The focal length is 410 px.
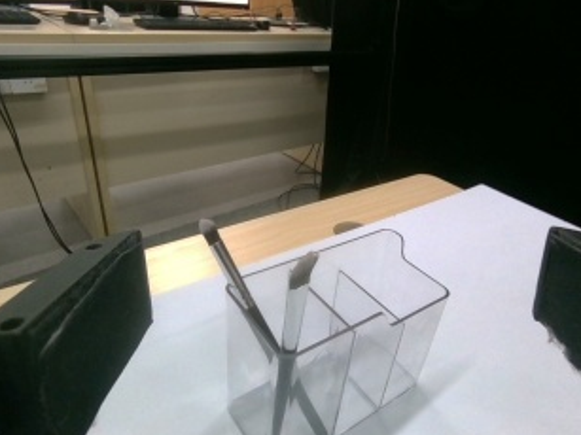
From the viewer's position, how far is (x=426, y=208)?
1.752 ft

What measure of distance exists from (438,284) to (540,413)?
12.5 cm

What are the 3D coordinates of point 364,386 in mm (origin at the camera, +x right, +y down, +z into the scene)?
(43, 99, 239)

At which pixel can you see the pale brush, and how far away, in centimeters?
(294, 311), 16.5 centimeters

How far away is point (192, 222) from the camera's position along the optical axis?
5.590 ft

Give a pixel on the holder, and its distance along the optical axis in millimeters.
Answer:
(335, 350), 199 millimeters

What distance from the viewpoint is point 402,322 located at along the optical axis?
22.7 cm

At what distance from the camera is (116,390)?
27.3cm

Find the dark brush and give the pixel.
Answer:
(231, 275)

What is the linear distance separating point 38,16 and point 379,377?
1.551 meters

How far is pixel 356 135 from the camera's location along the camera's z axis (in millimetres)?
1461

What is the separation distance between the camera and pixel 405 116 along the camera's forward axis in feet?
4.615

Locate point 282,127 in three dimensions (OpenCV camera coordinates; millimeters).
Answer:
(-30, -383, 1753)

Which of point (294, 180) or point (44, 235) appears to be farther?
point (294, 180)

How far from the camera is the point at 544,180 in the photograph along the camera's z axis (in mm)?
1035

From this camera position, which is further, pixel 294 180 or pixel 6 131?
pixel 294 180

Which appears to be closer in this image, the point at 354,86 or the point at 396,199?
the point at 396,199

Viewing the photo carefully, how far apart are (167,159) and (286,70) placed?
1.915ft

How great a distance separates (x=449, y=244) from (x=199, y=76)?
47.05 inches

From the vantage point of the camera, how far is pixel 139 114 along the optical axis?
135.5cm
